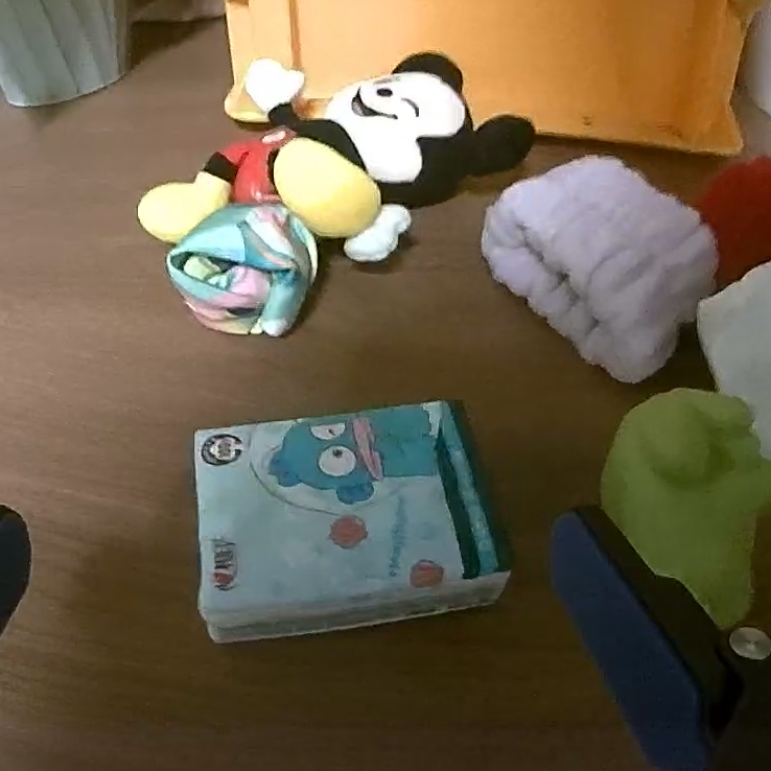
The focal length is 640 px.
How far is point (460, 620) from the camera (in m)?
0.145
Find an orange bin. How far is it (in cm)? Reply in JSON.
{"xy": [597, 28], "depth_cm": 26.0}
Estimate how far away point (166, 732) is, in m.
0.129
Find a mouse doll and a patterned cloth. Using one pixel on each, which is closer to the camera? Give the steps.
Mouse doll: pixel (393, 142), depth ≈ 24.0 cm
Patterned cloth: pixel (242, 270), depth ≈ 20.4 cm
Compare the depths: 20.4 < 24.0
Closer to the camera: patterned cloth
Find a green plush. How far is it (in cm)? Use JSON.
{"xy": [690, 482], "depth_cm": 12.1}
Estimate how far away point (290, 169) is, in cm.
20.4
